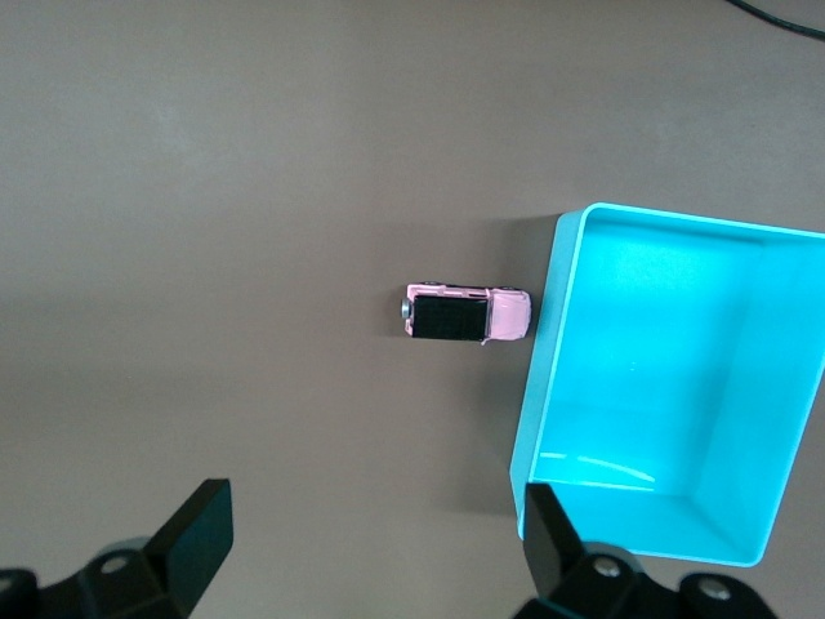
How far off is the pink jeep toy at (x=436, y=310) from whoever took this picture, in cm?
Maybe 47.8 cm.
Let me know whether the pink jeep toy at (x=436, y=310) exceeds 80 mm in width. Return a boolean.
False
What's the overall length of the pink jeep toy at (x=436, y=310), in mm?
Somewhere around 127 mm.
